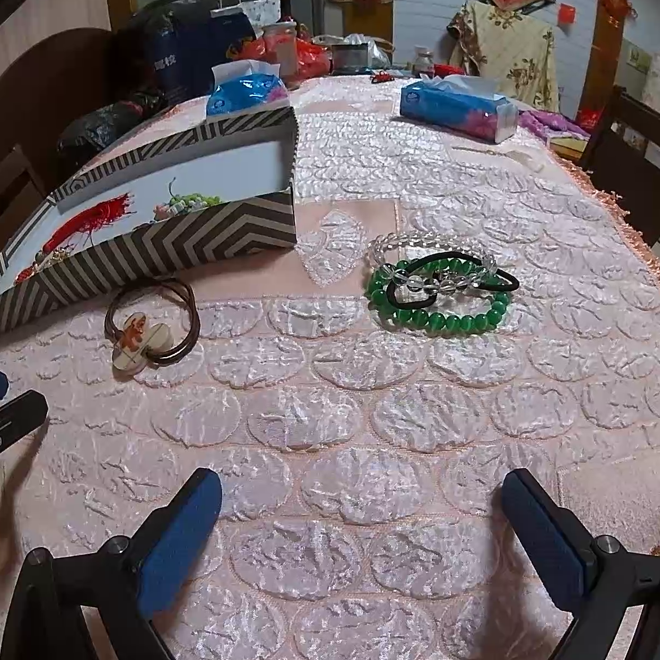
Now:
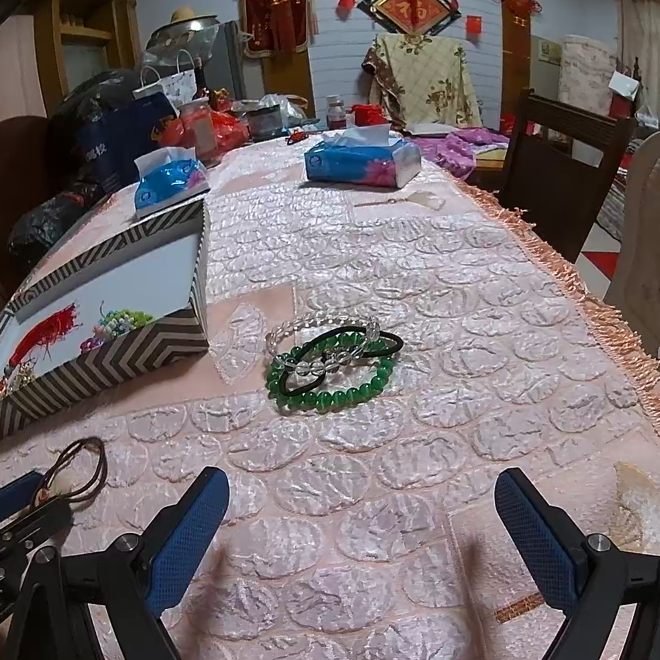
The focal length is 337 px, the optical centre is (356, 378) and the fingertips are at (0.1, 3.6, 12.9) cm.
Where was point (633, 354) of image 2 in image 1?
out of view
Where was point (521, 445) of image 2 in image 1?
[621, 416]
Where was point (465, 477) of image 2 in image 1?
[575, 437]
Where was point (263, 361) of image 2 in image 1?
[362, 269]
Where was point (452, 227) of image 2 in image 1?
[554, 191]
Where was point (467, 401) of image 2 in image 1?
[579, 359]
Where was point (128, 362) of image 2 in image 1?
[195, 245]
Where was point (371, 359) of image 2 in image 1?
[485, 292]
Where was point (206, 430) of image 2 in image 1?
[286, 332]
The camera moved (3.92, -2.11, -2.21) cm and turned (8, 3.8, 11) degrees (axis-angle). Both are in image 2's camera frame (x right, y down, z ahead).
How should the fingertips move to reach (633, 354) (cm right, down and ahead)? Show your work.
Same point in image 1: out of view, so can't triangulate
Depth ≈ 17.7 cm
Right of the camera ≈ 19.5 cm
Down from the camera ≈ -1.7 cm
From the fingertips = (right, down, depth) − fingertips = (19.5, -1.7, 17.7) − (0.1, 3.6, 12.9) = (19.4, -5.3, 4.8) cm
Would the fingertips close on that exact spot? no
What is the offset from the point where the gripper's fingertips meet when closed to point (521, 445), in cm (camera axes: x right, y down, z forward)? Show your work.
Same point in image 1: (621, 416)
Lens distortion: too large to triangulate
Depth ≈ 14.9 cm
Right of the camera ≈ 8.1 cm
Down from the camera ≈ 3.3 cm
From the fingertips = (right, down, depth) − fingertips = (8.1, 3.3, 14.9) − (0.1, 3.6, 12.9) = (8.0, -0.3, 2.0) cm
Would the fingertips close on that exact spot? no
